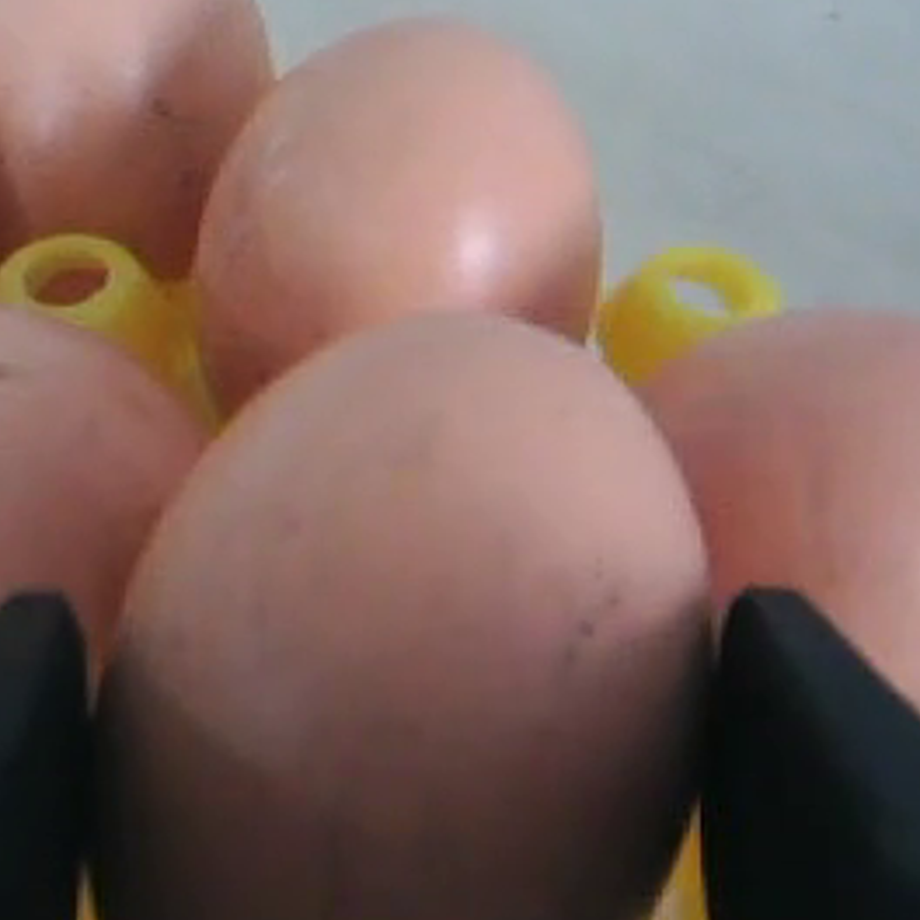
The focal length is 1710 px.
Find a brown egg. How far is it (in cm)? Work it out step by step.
Location: (412, 660)
Edges: (102, 692), (692, 774)
Size in pixels = √((692 − 102)² + (774 − 692)²) = 596 px
Real size ≈ 3.7 cm
Distance from the camera = focal length × real size ÷ size in pixels = 1710 × 3.7 ÷ 596 = 10.6 cm
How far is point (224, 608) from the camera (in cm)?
10.1
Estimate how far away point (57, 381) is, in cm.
14.1
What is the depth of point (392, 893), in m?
0.097
